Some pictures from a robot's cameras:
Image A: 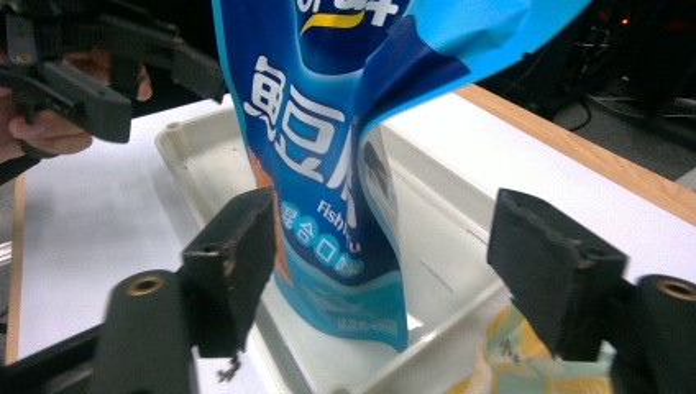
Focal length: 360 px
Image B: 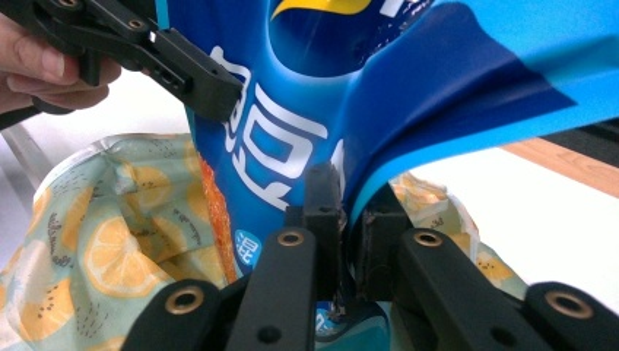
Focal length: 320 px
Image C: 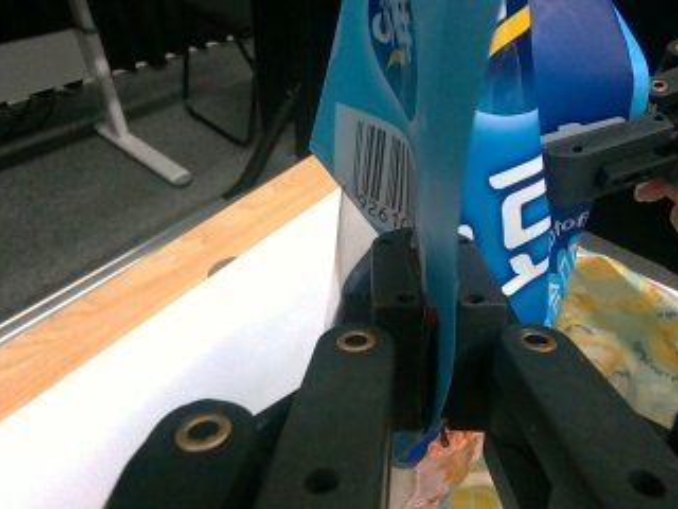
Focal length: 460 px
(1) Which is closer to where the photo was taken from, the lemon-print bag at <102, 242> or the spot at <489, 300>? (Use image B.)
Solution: The spot at <489, 300>
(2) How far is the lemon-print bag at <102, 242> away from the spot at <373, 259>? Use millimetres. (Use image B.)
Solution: Approx. 146 mm
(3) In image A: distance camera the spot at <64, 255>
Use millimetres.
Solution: Approx. 296 mm
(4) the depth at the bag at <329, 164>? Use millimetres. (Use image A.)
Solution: Approx. 157 mm
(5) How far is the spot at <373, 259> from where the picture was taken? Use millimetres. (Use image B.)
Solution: Approx. 80 mm
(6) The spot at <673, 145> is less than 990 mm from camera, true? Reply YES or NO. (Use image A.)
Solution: NO
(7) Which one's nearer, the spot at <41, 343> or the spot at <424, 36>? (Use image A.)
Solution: The spot at <424, 36>
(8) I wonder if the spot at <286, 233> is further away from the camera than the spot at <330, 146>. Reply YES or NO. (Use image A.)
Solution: YES
